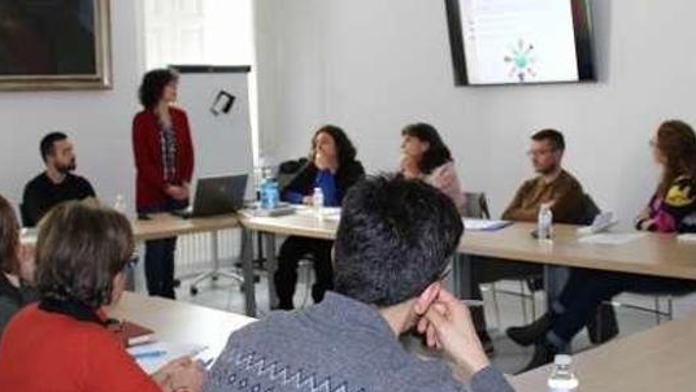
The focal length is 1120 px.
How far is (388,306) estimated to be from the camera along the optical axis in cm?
174

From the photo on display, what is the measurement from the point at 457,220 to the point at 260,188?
596 cm

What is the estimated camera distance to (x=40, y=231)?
102 inches

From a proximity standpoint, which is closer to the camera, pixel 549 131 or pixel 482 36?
pixel 549 131

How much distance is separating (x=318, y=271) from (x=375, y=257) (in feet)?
17.4

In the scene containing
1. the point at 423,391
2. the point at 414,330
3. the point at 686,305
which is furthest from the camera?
the point at 686,305

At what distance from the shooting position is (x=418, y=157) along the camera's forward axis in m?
6.48

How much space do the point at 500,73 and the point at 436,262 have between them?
6.13 m

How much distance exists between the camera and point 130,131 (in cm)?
800

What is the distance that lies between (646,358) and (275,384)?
1.75 m

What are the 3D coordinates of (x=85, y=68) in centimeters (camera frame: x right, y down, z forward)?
(-179, -87, 770)

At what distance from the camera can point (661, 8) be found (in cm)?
688

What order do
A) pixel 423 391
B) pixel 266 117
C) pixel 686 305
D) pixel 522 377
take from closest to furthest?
1. pixel 423 391
2. pixel 522 377
3. pixel 686 305
4. pixel 266 117

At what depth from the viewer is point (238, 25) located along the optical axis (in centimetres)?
906

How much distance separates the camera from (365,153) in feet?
28.8

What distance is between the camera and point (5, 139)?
736cm

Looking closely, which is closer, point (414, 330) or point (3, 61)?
point (414, 330)

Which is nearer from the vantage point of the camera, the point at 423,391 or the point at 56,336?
the point at 423,391

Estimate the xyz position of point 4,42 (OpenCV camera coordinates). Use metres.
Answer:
(-2.22, -0.99, 7.30)

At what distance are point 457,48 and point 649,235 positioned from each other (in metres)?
2.84

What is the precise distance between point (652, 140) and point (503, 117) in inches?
64.0

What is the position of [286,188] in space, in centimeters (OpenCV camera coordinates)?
(-43, -5, 776)

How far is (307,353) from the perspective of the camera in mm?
1619
